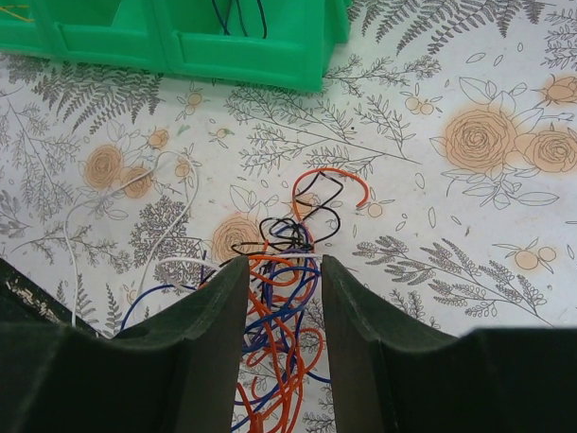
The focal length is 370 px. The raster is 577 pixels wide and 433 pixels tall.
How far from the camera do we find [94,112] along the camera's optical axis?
334 mm

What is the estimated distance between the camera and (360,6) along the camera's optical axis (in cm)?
27.7

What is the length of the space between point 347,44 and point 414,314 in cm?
19.4

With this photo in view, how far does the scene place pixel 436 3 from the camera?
259 mm

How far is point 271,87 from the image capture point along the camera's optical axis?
0.284 m

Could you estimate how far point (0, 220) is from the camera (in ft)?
1.112

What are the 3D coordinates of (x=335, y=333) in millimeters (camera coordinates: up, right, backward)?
(-33, 13, -106)

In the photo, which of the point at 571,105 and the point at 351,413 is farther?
the point at 571,105

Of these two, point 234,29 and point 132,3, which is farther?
point 132,3

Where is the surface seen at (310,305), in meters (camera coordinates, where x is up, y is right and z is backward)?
(-0.057, 0.014, -0.238)

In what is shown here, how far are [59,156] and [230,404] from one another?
320 mm

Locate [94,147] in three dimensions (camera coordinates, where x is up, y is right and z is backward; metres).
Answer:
(0.060, -0.171, -0.324)

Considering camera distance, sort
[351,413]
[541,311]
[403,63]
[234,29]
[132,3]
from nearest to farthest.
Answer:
[351,413] < [541,311] < [403,63] < [234,29] < [132,3]

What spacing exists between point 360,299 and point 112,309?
245mm

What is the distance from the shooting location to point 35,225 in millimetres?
325

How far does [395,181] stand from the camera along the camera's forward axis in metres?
0.240

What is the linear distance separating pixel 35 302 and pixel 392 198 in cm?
30.9

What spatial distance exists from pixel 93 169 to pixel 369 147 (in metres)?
0.234

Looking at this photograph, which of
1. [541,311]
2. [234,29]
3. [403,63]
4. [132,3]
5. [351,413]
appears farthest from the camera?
[132,3]

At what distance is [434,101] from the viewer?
244mm

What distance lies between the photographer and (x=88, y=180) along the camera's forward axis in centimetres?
31.8
